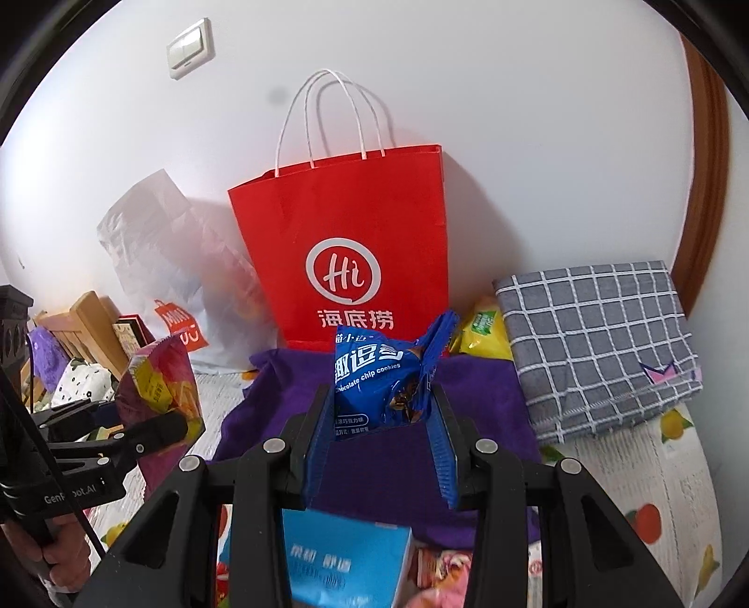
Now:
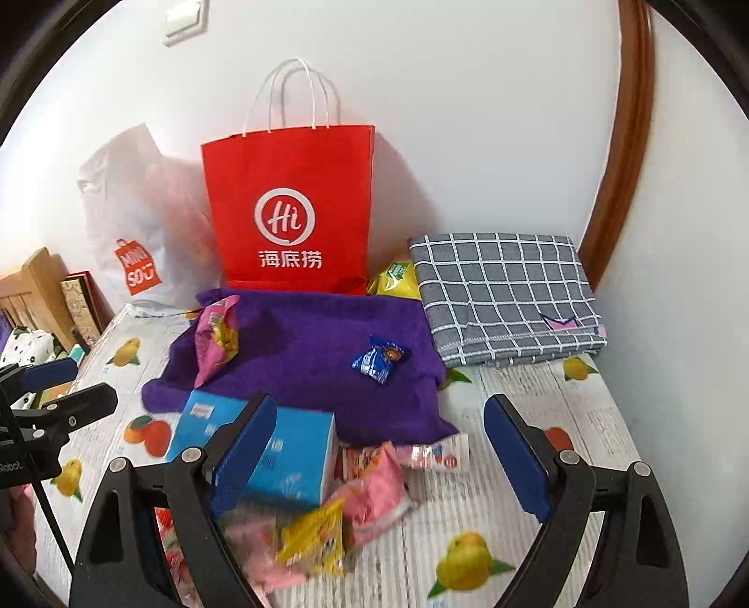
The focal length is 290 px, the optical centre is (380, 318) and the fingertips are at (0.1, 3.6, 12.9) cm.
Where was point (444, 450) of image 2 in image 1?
[532, 557]
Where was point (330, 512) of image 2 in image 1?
out of view
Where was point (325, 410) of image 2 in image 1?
[401, 522]
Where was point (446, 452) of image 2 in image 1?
[533, 558]
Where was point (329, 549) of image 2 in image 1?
out of view
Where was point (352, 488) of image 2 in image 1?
[425, 600]
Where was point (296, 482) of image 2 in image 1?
[364, 604]
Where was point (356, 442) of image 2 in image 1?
[434, 546]
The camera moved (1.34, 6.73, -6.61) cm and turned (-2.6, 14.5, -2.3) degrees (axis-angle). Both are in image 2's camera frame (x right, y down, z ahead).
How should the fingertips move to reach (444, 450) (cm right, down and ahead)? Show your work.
Same point in image 1: (532, 557)
Lens distortion: too large to triangulate
Estimated depth ≈ 25.2 cm
Right of the camera ≈ 6.2 cm
Down from the camera ≈ 12.7 cm
Offset = (right, down, depth) - fingertips = (6.2, 12.7, 25.2) - (0.1, 3.6, 12.9) = (6.1, 9.1, 12.3) cm
Between the fingers? no
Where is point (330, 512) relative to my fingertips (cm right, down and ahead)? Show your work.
Same point in image 1: out of view, so can't triangulate
Estimated depth ≈ 17.3 cm
Right of the camera ≈ -3.6 cm
Down from the camera ≈ 14.1 cm
Offset = (right, down, depth) - fingertips = (-3.6, 14.1, 17.3) - (0.1, 3.6, 12.9) = (-3.7, 10.5, 4.4) cm
Between the fingers? no
